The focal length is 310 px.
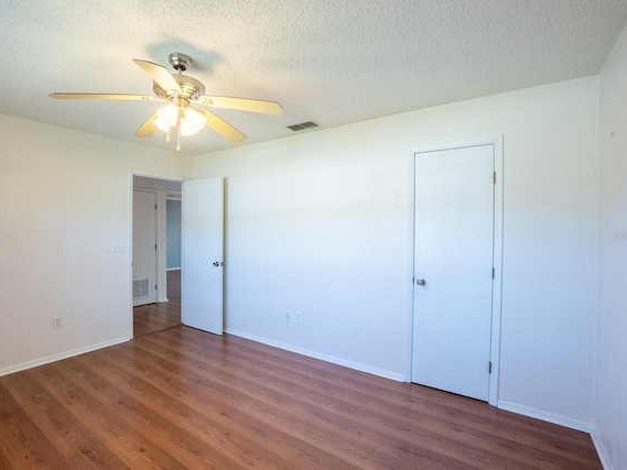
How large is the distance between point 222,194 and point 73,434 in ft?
9.05

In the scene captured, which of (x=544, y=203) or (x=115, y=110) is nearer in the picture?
(x=544, y=203)

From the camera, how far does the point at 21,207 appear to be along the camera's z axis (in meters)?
2.92

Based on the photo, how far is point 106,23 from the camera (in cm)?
156

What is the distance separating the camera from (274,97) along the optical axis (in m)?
2.47

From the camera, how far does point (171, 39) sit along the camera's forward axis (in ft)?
5.56

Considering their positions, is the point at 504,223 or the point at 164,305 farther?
the point at 164,305

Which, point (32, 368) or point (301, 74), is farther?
point (32, 368)

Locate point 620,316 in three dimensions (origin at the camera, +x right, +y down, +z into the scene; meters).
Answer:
(1.65, 0.44, 1.70)

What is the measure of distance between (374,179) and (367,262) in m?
0.81

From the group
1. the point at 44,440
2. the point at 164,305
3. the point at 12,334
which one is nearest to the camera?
the point at 44,440

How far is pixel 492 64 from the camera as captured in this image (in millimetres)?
2008

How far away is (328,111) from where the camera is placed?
2.80 metres

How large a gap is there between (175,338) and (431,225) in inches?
132

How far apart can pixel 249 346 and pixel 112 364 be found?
141cm

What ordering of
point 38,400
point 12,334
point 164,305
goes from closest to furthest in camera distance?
point 38,400
point 12,334
point 164,305

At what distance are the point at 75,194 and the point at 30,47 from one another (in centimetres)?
193

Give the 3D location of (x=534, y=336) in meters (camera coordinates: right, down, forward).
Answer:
(1.64, 0.75, 2.33)

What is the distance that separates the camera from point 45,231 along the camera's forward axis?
309 cm

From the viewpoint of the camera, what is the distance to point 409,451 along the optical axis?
1.95 m

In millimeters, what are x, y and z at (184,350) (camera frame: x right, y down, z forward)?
(-1491, 1335, 3483)

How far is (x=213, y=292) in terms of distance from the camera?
160 inches

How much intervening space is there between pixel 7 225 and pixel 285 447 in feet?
10.6
